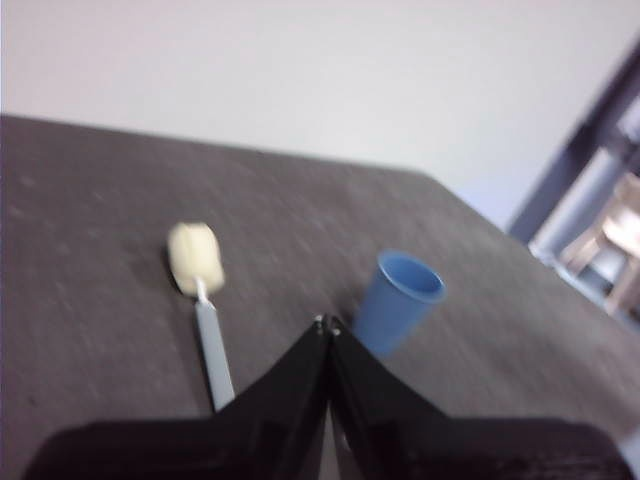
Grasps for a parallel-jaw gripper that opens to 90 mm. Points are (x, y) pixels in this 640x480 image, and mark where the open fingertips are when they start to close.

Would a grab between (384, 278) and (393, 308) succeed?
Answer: No

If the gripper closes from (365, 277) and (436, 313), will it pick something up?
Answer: Yes

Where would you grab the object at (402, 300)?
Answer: [[366, 274], [435, 315]]

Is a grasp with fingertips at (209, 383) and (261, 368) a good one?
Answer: No

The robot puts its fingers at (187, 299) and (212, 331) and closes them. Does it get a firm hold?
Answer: No

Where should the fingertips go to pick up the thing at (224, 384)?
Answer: [[172, 316], [222, 306]]

